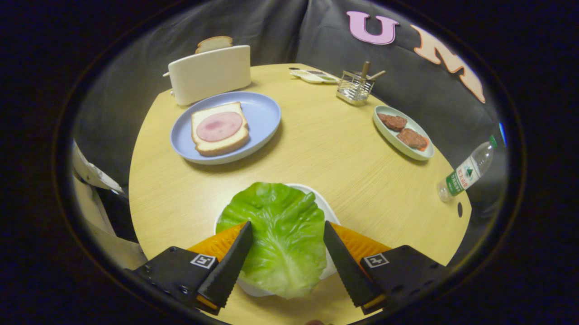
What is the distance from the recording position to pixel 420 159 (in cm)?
25.0

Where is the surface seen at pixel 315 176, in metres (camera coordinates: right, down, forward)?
(0.032, 0.014, 0.220)

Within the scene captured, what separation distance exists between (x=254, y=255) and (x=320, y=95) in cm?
44.6

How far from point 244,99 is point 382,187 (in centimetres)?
34.2

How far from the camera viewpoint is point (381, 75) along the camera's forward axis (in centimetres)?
28.9

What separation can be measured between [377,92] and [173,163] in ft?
2.610

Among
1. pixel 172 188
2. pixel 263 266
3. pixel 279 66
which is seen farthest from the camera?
pixel 279 66

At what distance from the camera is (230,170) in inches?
8.30

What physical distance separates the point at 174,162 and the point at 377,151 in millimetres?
393

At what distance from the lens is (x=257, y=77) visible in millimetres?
437

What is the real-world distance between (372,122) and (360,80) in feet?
0.447

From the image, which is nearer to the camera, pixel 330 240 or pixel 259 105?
pixel 330 240

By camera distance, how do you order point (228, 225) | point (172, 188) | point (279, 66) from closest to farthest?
1. point (228, 225)
2. point (172, 188)
3. point (279, 66)

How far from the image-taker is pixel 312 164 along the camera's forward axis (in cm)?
23.2

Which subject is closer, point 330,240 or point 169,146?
point 330,240

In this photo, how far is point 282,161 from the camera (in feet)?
0.754

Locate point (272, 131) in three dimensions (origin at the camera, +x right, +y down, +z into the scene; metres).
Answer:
(-0.031, -0.065, 0.219)

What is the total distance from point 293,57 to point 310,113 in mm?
802

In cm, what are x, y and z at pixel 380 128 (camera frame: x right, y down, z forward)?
(20.0, -10.5, 29.0)

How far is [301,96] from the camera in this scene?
1.175 ft

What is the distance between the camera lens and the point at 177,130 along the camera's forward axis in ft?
0.690

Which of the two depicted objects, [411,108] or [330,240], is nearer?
[330,240]

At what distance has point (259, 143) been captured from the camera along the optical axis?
209 mm
